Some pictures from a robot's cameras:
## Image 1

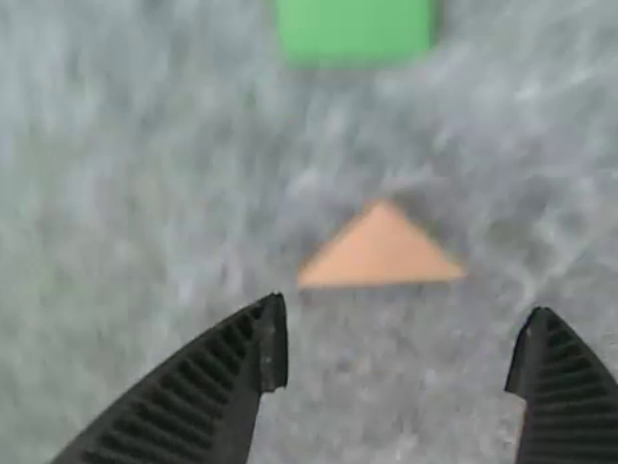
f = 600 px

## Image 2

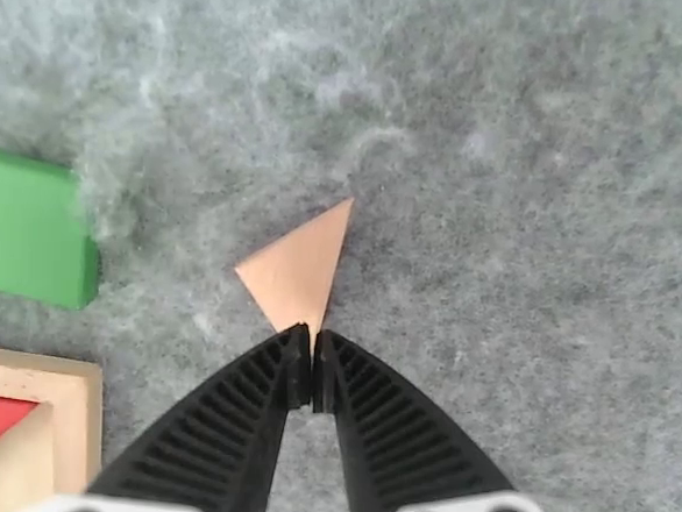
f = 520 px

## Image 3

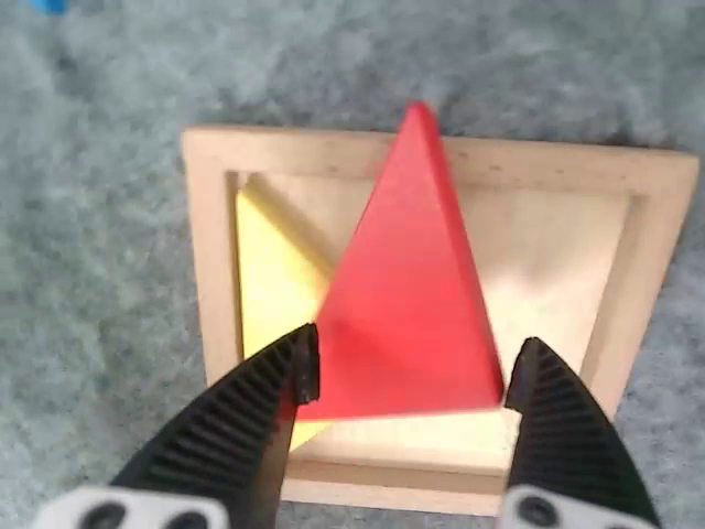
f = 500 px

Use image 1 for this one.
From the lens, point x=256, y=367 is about one hundred fourteen millimetres away.
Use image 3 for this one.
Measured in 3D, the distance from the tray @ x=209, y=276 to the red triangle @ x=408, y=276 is fifty-six millimetres.
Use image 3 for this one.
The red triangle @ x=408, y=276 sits one hundred ten millimetres from the camera.
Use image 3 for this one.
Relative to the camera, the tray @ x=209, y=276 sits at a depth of one hundred thirty-two millimetres.
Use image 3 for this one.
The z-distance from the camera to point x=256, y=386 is one hundred millimetres.
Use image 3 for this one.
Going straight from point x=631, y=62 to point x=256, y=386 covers one hundred ten millimetres.
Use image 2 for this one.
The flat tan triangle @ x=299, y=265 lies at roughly one hundred thirty-three millimetres from the camera.
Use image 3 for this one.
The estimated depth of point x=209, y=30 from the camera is one hundred seventeen millimetres.
